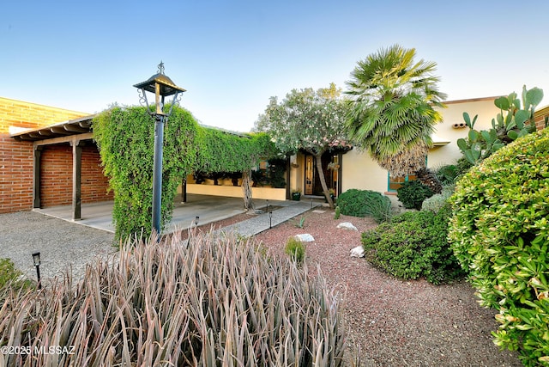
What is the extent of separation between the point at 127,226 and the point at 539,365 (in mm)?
5881

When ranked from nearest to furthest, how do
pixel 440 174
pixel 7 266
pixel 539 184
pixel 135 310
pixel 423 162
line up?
pixel 135 310 → pixel 539 184 → pixel 7 266 → pixel 423 162 → pixel 440 174

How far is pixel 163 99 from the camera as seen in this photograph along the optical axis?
154 inches

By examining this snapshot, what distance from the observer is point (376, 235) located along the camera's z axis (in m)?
4.27

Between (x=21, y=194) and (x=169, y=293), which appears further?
(x=21, y=194)

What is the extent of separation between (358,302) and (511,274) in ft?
5.77

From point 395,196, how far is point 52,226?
12242 mm

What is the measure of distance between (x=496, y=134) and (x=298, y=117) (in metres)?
5.16

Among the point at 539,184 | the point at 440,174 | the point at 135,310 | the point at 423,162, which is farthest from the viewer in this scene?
the point at 440,174

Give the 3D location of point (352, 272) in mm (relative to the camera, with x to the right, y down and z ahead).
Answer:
(1288, 1480, 3893)

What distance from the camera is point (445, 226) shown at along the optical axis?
3.77 m

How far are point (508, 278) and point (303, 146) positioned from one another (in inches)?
282

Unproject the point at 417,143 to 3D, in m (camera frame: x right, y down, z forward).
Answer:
(3.87, -1.07, 6.36)

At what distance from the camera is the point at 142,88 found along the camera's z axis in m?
3.77

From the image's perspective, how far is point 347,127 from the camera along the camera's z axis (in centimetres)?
749

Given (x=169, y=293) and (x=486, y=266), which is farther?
(x=486, y=266)

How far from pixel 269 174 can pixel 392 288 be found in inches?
387

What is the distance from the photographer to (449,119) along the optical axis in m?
9.83

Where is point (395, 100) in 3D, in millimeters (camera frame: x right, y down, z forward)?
(3367, -2325, 6555)

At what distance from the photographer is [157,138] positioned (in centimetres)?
379

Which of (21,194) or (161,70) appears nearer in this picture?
(161,70)

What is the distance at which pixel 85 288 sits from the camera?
1554 mm

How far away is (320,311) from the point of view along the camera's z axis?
55.8 inches
